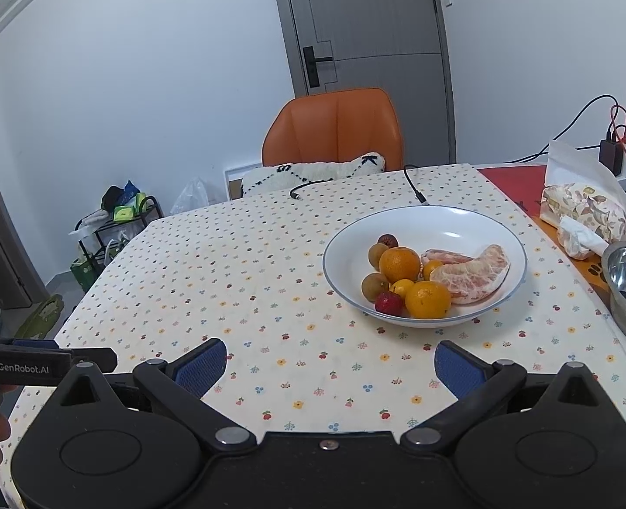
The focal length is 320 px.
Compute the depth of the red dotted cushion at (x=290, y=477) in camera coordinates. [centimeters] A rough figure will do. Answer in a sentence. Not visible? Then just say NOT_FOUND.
NOT_FOUND
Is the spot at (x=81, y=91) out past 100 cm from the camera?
yes
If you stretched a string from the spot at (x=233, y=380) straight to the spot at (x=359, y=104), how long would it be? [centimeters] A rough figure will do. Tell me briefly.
About 93 cm, straight-line.
